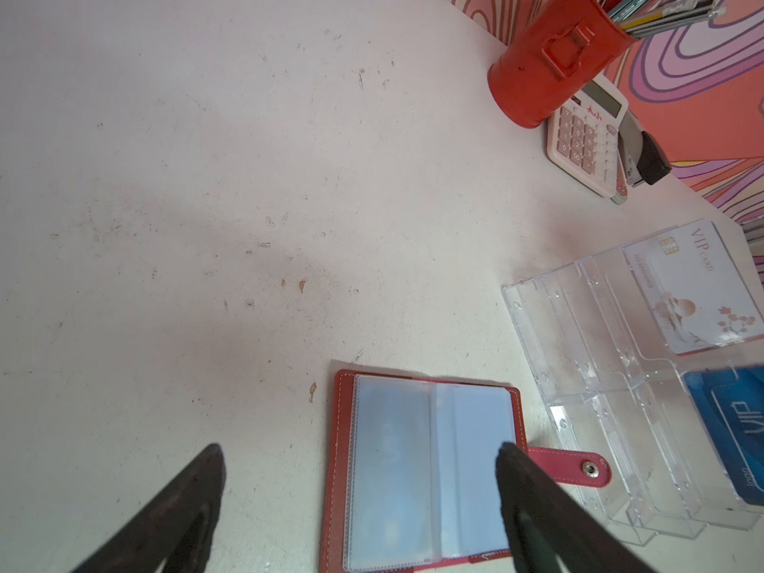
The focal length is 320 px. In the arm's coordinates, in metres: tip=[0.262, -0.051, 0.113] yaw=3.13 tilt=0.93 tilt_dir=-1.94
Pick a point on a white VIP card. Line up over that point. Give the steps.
White VIP card: at (694, 288)
Going straight down, the gripper lands at: (279, 443)
Gap right in the picture ≈ 0.293 m
Gap up in the picture ≈ 0.098 m
Picture right, in the arm's axes = (cos(yaw), sin(yaw)) = (cos(3.13), sin(3.13)) = (-1.000, 0.012)
Picture up, in the arm's axes = (-sin(yaw), cos(yaw)) = (-0.012, -1.000)
Move = gap right × picture right + gap up × picture up = 0.293 × (-1.000, 0.012) + 0.098 × (-0.012, -1.000) = (-0.294, -0.094) m
Target = tip + move = (0.262, -0.051) + (-0.294, -0.094) = (-0.032, -0.145) m
Length of the move = √((-0.294)² + (-0.094)²) = 0.309 m
Lined up to begin with (within 0.02 m)? 0.309 ≥ 0.02, so no
